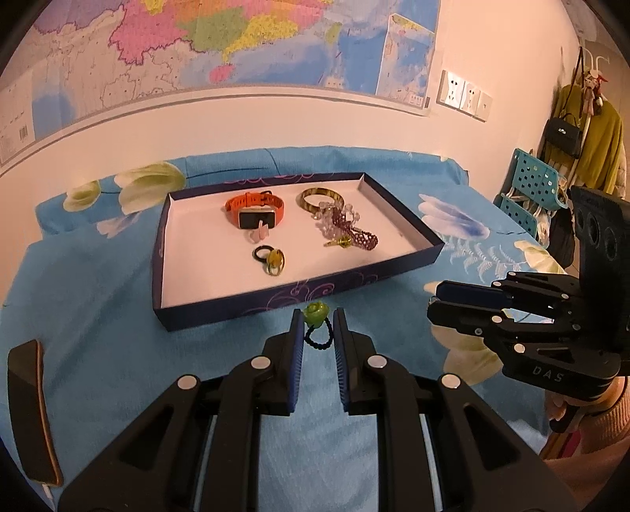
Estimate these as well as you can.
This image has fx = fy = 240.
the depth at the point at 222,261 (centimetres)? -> 23.2
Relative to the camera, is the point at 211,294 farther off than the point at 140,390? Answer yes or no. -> yes
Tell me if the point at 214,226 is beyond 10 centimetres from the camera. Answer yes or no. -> yes
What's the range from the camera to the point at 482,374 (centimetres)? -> 16.5
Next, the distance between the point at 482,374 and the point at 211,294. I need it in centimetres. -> 26.2
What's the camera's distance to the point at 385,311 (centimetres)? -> 21.4
